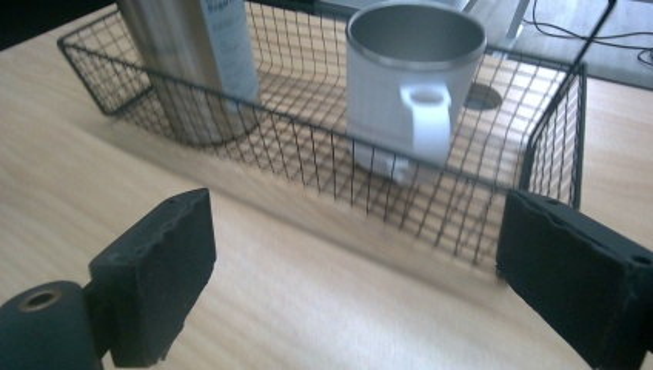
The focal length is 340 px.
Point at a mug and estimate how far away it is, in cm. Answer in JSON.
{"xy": [416, 42], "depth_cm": 24.7}
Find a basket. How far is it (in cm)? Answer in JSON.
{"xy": [518, 131], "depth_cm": 29.7}
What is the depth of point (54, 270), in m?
0.223
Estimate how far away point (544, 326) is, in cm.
19.0
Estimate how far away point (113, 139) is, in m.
0.308
